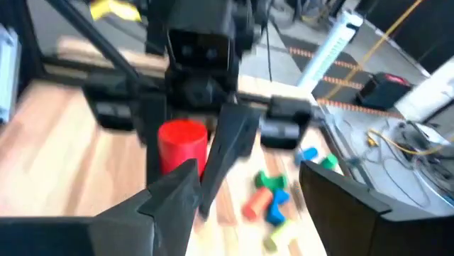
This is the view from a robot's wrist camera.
Would a line sliding down from the top of the photo reach the yellow cylinder located at (282, 235) before the green block located at (274, 183)? Answer in JSON. Answer: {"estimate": "no"}
To crop the yellow cylinder located at (282, 235) out of the photo while keeping the green block located at (274, 183), which edge should you trim from: bottom or top? Answer in JSON. Answer: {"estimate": "bottom"}
